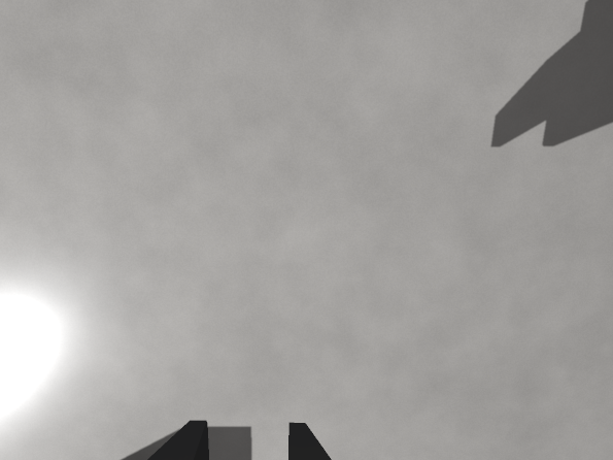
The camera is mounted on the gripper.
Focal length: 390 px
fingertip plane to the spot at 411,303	12 centimetres.
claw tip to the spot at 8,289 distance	18 centimetres.
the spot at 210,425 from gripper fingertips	15 centimetres.
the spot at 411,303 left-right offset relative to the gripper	8 centimetres to the right.
